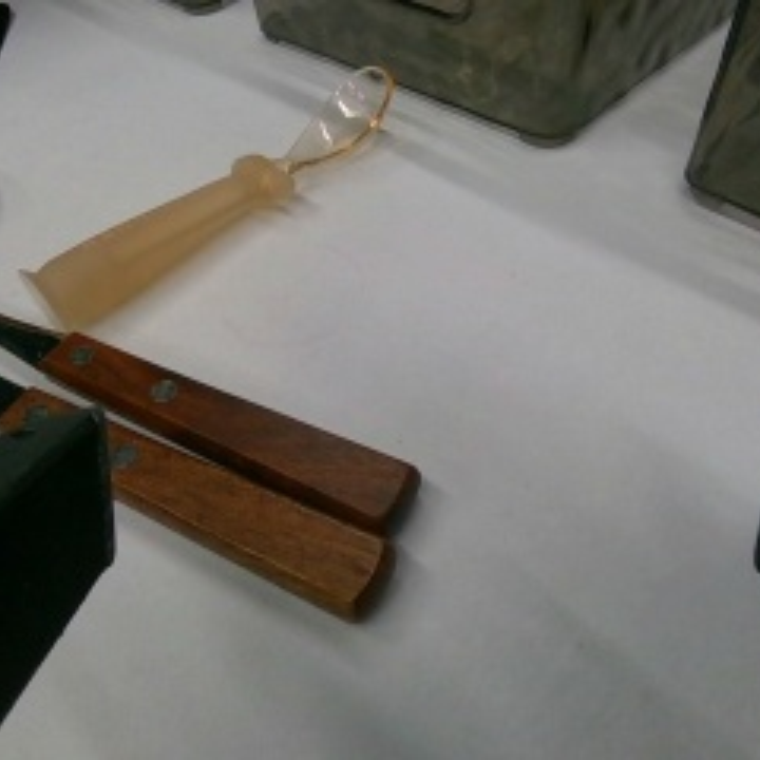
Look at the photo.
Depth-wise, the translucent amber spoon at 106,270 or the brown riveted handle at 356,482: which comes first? brown riveted handle
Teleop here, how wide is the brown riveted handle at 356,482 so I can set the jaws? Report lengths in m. 0.014
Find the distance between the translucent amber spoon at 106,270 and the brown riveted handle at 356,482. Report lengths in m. 0.096
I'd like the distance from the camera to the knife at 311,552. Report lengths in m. 0.127
